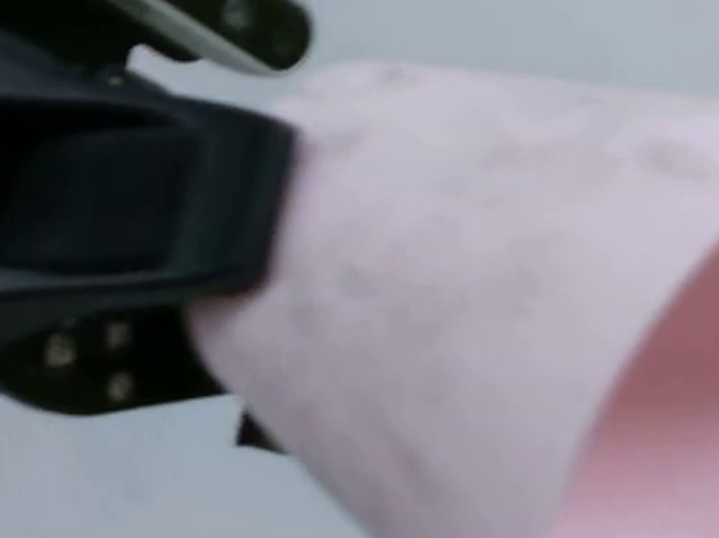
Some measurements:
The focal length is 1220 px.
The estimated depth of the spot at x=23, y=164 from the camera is 19.1 cm.
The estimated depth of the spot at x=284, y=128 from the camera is 16.4 cm.
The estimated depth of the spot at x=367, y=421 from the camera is 15.4 cm.
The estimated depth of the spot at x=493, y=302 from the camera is 14.0 cm.
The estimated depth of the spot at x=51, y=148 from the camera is 18.7 cm.
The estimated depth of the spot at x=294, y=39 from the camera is 27.1 cm.
